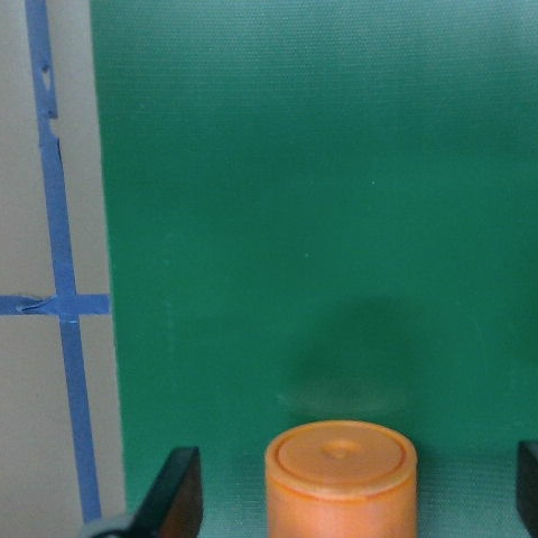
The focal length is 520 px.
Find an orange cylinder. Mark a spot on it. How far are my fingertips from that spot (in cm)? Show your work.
Where the fingertips would meet: at (355, 456), depth ≈ 16.0 cm
Orange cylinder: at (341, 476), depth ≈ 14.4 cm
Forward = object depth - fingertip depth = 14.4 - 16.0 = -1.6 cm
Right of the fingertips ≈ -0.5 cm
Down from the fingertips ≈ 0.0 cm
Straight-line distance = sqrt(forward^2 + right^2 + down^2) = sqrt((-1.6)^2 + (-0.5)^2 + 0.0^2) = 1.7 cm
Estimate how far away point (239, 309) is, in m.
0.170
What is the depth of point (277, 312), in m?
0.170
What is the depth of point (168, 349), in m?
0.174
